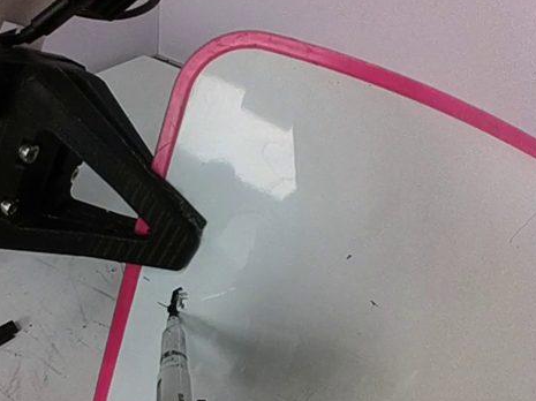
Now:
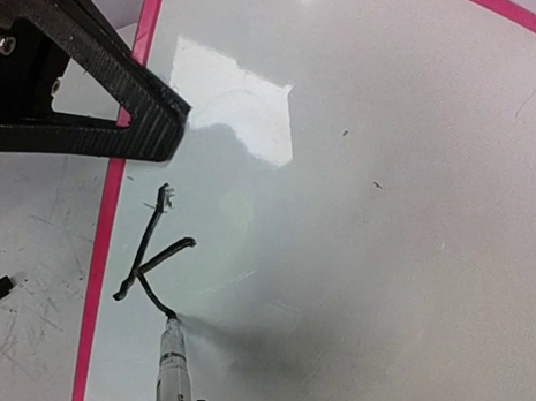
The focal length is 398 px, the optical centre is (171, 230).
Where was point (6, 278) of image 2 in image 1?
[11, 322]
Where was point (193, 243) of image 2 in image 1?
moved
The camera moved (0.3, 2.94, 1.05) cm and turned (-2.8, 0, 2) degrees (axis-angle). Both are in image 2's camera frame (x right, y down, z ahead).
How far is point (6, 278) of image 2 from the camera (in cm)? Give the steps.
In image 1: (11, 322)
Lens distortion: too large to triangulate
Depth by eye: about 31.6 cm
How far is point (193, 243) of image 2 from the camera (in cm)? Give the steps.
In image 1: it moved, so can't triangulate
Depth by eye: about 12.8 cm
